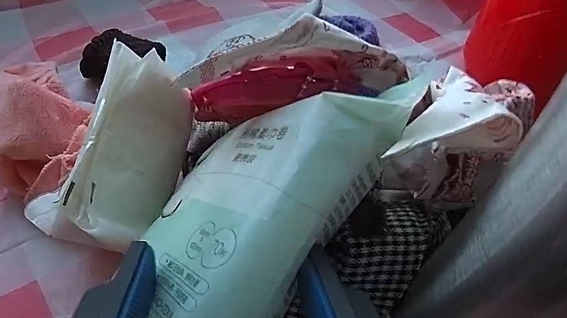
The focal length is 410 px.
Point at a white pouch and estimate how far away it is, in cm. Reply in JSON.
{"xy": [118, 184], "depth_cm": 16.0}
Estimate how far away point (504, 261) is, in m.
0.08
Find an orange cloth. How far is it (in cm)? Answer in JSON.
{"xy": [33, 127], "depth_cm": 18.8}
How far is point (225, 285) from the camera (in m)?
0.10
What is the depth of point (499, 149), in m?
0.11
